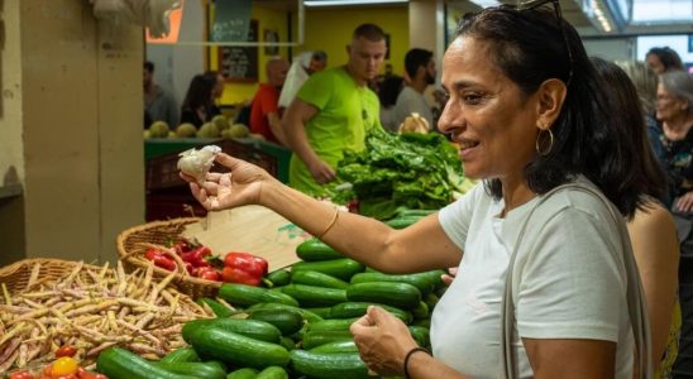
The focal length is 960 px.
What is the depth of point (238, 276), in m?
3.971
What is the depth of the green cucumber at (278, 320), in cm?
324.4
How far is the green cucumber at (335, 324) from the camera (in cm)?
333.8
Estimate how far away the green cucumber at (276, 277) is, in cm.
404.7
